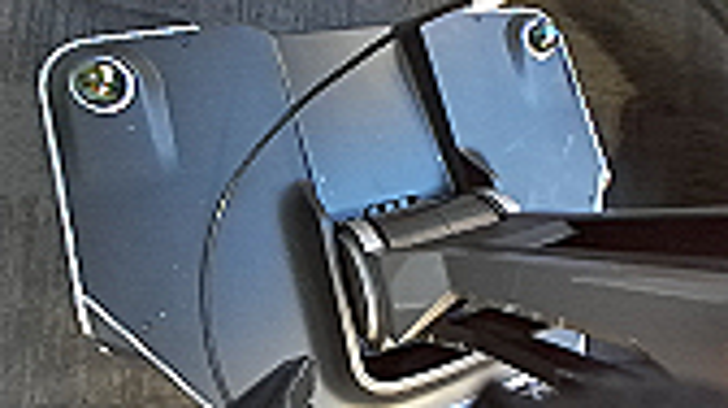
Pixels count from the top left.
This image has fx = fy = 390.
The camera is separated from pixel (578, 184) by 53.3 centimeters.
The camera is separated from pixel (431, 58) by 48.0 centimeters.
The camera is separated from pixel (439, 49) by 48.6 centimeters.
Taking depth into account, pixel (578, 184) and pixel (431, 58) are 26.6 centimeters apart.
